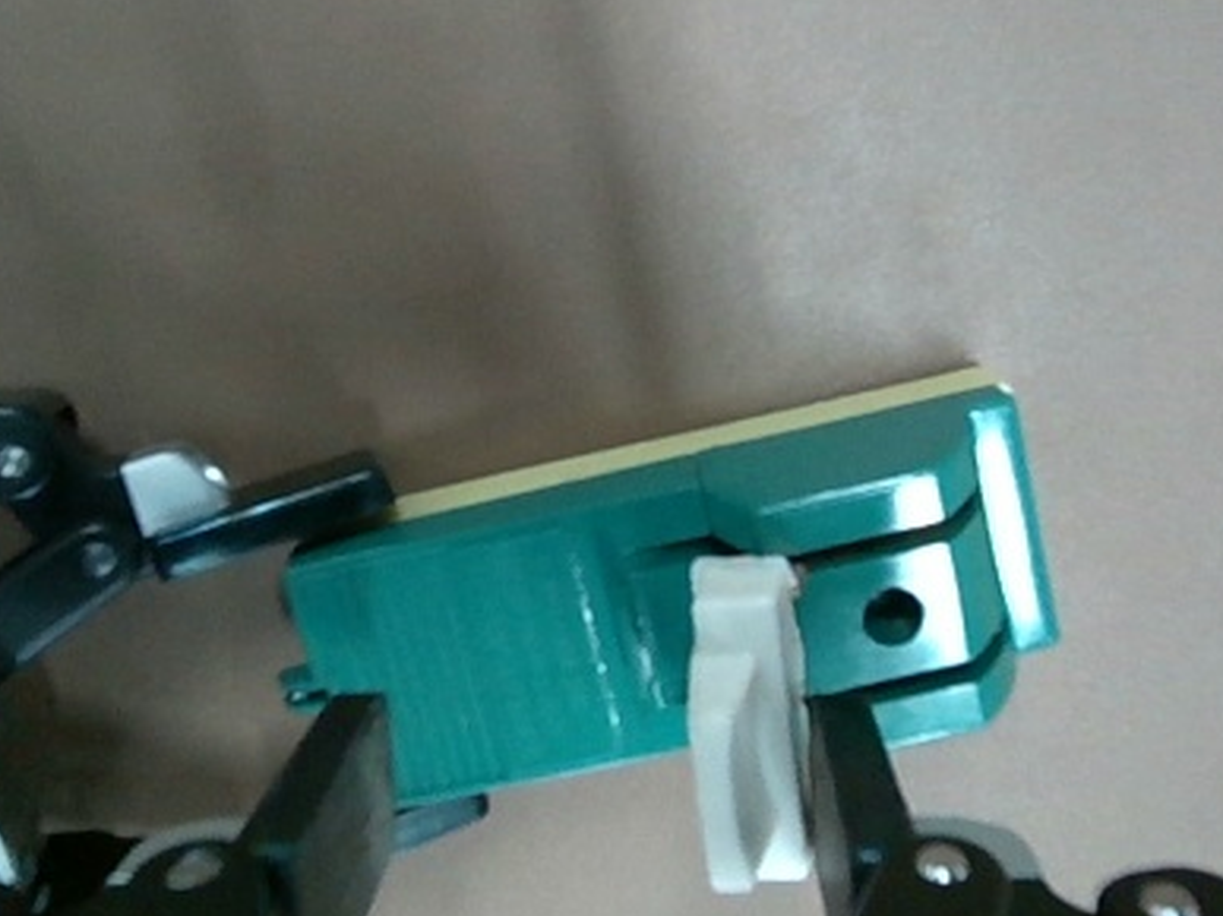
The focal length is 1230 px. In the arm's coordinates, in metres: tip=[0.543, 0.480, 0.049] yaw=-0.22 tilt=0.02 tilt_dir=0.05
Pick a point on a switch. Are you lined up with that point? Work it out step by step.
Switch: pixel (507, 633)
Spot straight below the gripper: (593, 695)
Error right in the picture ~ -0.014 m
Error up in the picture ~ 0.010 m
Picture right, in the arm's axes = (cos(yaw), sin(yaw)) = (cos(-0.22), sin(-0.22)) = (0.976, -0.218)
Picture up, in the arm's axes = (-sin(yaw), cos(yaw)) = (0.218, 0.976)
Move = error right * picture right + error up * picture up = -0.014 * (0.976, -0.218) + 0.010 * (0.218, 0.976) = (-0.011, 0.013) m
New position = tip + move = (0.543, 0.480) + (-0.011, 0.013) = (0.532, 0.493) m
Distance to move = sqrt((-0.011)**2 + 0.013**2) = 0.017 m
Lined up (within 0.02 m)? 0.017 < 0.02, so yes
